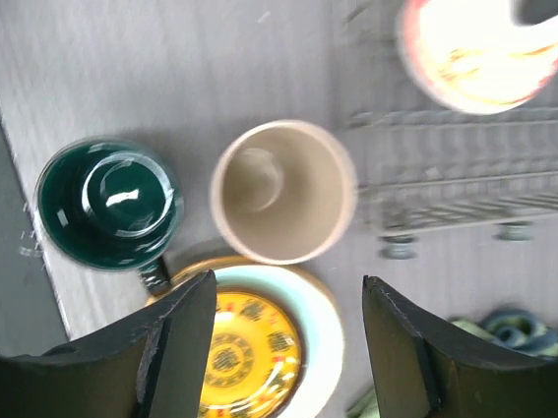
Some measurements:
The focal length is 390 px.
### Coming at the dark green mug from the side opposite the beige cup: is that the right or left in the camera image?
left

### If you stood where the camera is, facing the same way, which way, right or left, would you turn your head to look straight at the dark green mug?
left

